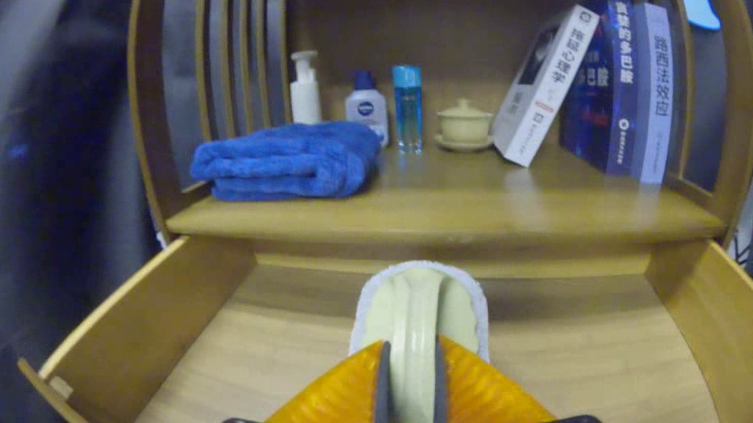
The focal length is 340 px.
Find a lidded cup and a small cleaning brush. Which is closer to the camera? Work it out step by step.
Lidded cup: pixel (465, 125), depth ≈ 43.4 cm
Small cleaning brush: pixel (421, 307), depth ≈ 14.5 cm
Comparison: 14.5 < 43.4
Closer: small cleaning brush
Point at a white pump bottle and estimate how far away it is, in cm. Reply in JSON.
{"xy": [305, 88], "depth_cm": 45.6}
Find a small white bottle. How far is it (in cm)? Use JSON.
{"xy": [368, 107], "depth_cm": 46.5}
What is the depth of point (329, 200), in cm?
30.2
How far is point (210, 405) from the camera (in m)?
0.20
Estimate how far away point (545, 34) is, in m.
0.40
